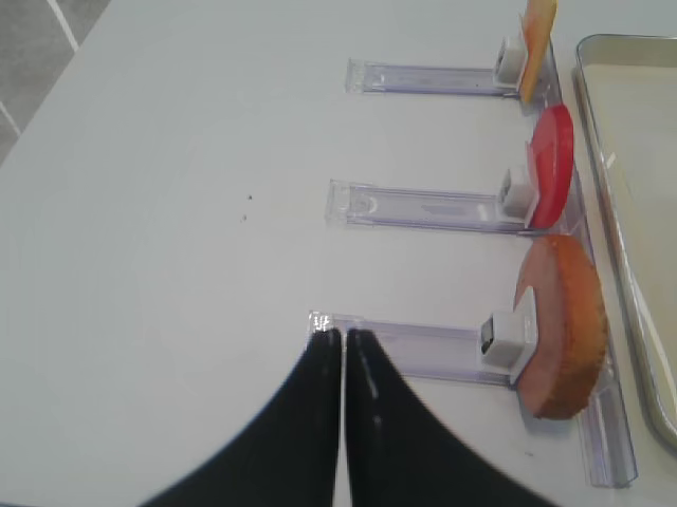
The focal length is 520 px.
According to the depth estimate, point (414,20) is 0.50 metres from the camera.
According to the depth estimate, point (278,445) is 0.07 metres from the camera.
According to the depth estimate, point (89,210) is 0.38 metres from the camera.
